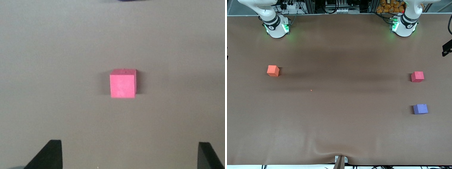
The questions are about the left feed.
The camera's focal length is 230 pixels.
- From where this photo was taken, how far away is the pinkish-red cube at pixel [122, 83]?
- Approximately 22.1 in.
- Relative to the gripper, how far over to the left or right is the pinkish-red cube at pixel [122, 83]?
- Left: 1.7 in.
